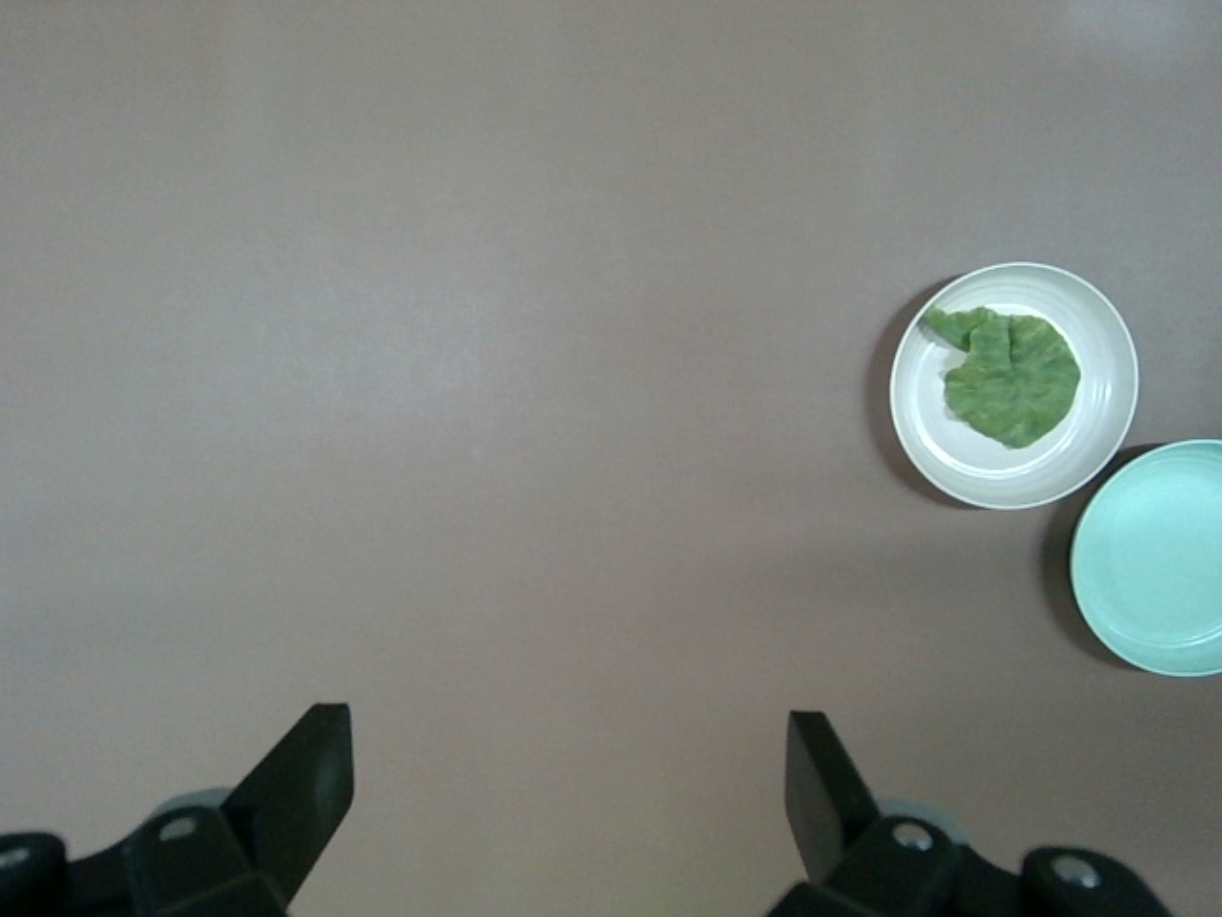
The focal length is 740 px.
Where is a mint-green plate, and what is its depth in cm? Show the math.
Position in the image: (1148, 539)
Endpoints: (1146, 453), (1146, 669)
Size in pixels = 669 - 453 = 216 px
Real size ≈ 18.4 cm
Distance from the camera = focal length * real size / size in pixels = 740 * 18.4 / 216 = 63.0 cm
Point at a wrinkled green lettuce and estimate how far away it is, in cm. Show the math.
Position in the image: (1012, 390)
Endpoints: (994, 312), (1028, 443)
Size in pixels = sqrt((1028 - 994)^2 + (443 - 312)^2) = 135 px
Real size ≈ 11.3 cm
Distance from the camera = focal length * real size / size in pixels = 740 * 11.3 / 135 = 61.9 cm
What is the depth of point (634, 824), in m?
0.665
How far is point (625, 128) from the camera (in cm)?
60.6
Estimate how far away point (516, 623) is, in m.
0.650
